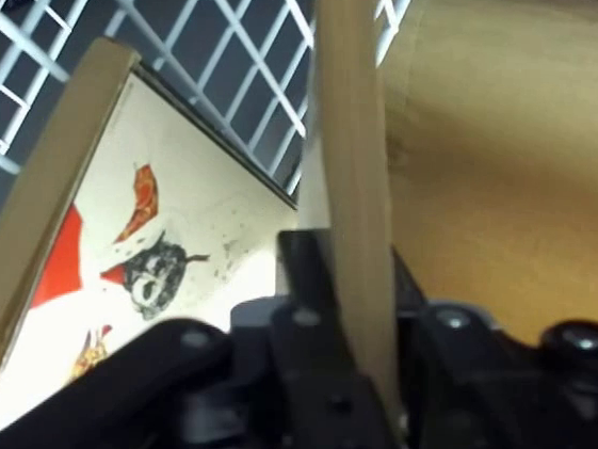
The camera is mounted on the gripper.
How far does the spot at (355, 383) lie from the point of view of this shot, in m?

0.104 metres

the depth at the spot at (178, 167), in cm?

20.8 centimetres

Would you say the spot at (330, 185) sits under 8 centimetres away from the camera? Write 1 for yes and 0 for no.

0

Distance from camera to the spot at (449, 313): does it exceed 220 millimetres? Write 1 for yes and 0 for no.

0

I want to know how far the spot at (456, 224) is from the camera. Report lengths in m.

0.598 metres

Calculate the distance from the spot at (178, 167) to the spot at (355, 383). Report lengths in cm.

11.6 centimetres

